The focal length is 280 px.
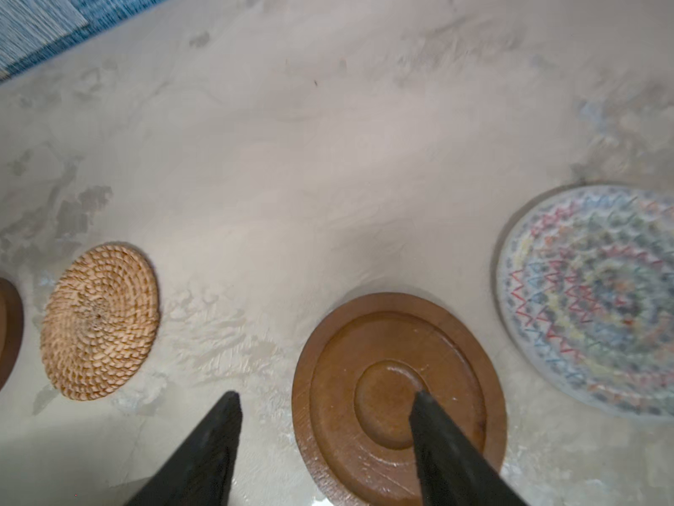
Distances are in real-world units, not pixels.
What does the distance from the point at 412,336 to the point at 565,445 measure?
0.084m

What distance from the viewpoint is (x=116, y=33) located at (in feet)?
0.933

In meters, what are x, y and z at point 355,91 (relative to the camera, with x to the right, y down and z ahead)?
(0.013, -0.111, 0.209)

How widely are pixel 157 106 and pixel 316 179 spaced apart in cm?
17.3

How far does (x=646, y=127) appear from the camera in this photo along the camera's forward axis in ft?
0.544

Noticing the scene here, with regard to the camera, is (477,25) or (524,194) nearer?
(524,194)

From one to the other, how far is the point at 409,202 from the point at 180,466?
161 mm

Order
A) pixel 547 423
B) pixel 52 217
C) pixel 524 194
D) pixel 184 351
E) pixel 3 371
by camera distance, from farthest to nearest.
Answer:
1. pixel 52 217
2. pixel 3 371
3. pixel 184 351
4. pixel 524 194
5. pixel 547 423

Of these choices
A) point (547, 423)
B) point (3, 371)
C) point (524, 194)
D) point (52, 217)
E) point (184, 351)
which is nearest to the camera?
point (547, 423)

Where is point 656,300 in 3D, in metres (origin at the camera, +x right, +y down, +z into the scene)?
(0.158, 0.022, 0.148)

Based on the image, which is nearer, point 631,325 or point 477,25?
point 631,325

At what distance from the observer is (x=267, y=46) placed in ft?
0.777

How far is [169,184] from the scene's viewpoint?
0.741 ft

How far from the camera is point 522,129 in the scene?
0.586 feet

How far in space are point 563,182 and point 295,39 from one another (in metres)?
0.217

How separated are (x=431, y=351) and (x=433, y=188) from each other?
0.091 meters

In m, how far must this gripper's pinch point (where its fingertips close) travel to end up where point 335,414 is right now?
0.075

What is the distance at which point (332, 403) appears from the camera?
16.2cm

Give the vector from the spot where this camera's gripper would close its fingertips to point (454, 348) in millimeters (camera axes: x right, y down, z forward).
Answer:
(67, -2, 59)

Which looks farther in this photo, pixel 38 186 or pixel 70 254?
pixel 38 186

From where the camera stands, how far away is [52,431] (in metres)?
0.201

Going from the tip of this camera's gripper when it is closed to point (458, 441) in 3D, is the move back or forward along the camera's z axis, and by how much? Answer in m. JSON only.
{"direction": "back", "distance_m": 0.022}

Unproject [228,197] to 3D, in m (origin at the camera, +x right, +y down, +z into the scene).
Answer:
(-0.081, -0.039, 0.210)

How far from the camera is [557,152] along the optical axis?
172 millimetres

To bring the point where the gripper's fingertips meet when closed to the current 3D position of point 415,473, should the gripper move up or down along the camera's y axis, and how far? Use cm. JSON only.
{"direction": "down", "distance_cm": 5.6}

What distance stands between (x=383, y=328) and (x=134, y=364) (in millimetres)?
173

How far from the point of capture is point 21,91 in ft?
0.982
